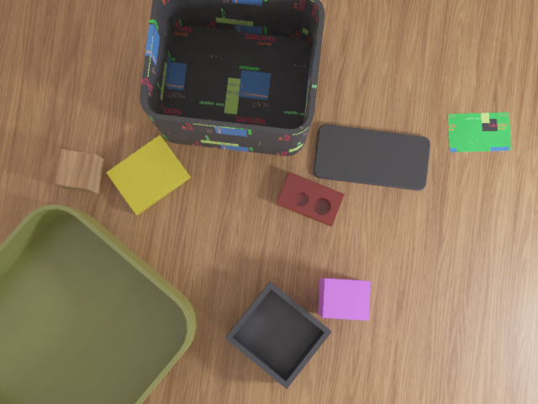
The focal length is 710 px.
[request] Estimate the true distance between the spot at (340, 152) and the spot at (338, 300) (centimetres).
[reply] 20.8
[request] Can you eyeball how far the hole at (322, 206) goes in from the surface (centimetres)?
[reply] 1.1
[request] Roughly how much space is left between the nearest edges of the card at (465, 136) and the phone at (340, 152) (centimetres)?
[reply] 2.8
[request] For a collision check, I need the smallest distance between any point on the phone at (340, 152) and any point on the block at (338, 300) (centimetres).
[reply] 13.2
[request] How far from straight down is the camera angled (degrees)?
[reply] 6
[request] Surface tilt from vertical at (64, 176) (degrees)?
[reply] 90
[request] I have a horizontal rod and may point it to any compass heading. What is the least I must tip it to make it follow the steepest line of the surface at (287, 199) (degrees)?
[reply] 0
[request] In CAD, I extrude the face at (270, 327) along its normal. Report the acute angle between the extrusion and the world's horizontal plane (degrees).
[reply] 90
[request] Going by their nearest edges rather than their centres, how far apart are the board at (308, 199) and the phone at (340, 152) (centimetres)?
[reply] 0.9
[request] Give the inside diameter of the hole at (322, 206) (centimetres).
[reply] 2.3
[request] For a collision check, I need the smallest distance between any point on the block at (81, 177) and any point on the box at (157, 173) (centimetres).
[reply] 0.8
